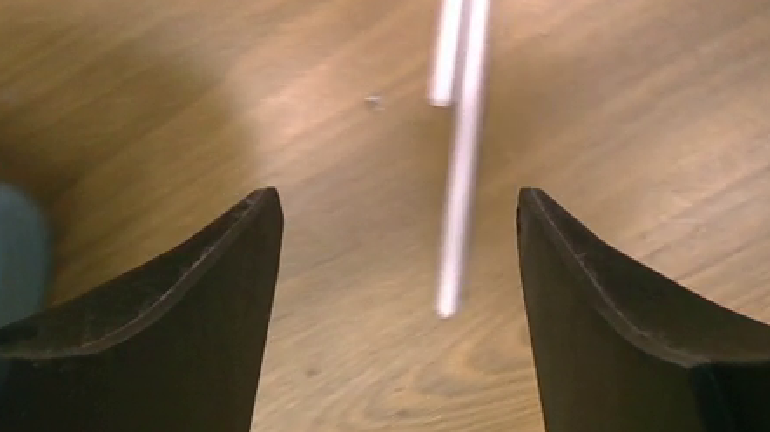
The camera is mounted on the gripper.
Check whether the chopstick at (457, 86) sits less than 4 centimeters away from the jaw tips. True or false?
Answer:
False.
